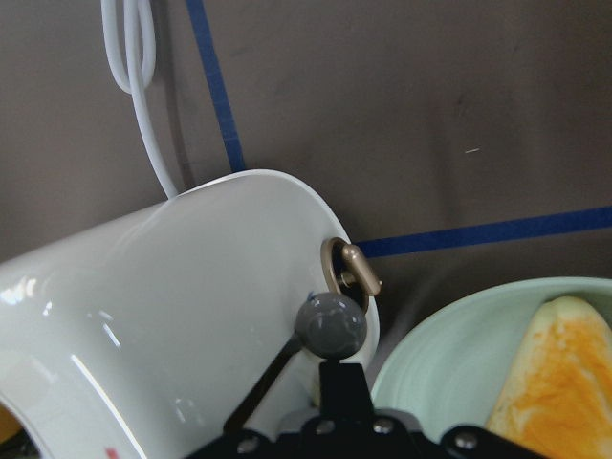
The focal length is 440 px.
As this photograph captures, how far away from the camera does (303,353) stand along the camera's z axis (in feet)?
0.515

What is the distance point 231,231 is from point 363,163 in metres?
0.098

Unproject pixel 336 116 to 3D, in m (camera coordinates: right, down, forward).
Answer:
(0.013, -0.058, 0.232)

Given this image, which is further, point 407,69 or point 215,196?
point 407,69

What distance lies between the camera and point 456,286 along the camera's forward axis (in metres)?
0.235

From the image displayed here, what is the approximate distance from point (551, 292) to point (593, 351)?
3.0 cm

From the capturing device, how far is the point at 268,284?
15.9cm

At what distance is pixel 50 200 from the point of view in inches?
12.41

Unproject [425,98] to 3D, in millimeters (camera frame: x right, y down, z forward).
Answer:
(55, -63, 215)

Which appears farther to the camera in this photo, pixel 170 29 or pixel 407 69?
pixel 170 29

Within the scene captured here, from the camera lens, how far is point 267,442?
10.6 centimetres

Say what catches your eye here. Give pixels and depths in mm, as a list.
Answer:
- grey lever ball (331, 326): 159 mm
- silver knob (364, 272): 202 mm

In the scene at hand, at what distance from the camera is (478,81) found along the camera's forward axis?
0.205 metres

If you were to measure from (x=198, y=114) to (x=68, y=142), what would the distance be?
0.344ft

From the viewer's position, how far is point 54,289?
0.115 m

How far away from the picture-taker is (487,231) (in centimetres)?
22.2

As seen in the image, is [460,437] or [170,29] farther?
[170,29]

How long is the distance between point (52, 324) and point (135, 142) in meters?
0.190
